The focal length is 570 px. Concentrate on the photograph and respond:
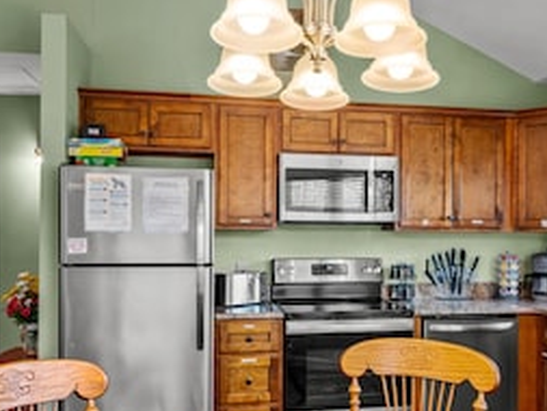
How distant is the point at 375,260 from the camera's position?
404 cm

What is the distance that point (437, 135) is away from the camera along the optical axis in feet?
12.7

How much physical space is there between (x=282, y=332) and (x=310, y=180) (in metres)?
1.02

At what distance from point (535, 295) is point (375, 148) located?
5.14 feet

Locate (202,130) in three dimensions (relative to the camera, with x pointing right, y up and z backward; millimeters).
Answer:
(-440, 461, -3712)

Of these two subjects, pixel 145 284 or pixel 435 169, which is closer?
pixel 145 284

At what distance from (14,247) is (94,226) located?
257cm

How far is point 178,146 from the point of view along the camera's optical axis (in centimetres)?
370

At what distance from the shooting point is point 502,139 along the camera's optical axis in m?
3.90

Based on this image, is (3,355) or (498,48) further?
(3,355)

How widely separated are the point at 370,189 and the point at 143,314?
5.50 ft

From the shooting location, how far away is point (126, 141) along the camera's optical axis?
12.1 ft

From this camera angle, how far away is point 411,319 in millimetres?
3377

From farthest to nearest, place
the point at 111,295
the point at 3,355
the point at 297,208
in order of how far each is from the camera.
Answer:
the point at 3,355, the point at 297,208, the point at 111,295

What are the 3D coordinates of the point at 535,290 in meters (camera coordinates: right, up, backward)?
(1.89, -0.62, -3.91)

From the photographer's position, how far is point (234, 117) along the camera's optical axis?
12.2 feet

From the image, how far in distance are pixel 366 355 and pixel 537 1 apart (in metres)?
2.59

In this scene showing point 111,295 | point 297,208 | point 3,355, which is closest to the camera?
point 111,295

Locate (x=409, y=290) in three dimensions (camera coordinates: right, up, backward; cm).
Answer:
(98, -62, -392)

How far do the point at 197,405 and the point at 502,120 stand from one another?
2762 millimetres

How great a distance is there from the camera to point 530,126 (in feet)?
12.6

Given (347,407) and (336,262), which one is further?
(336,262)

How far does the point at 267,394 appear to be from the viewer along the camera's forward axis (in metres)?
3.28
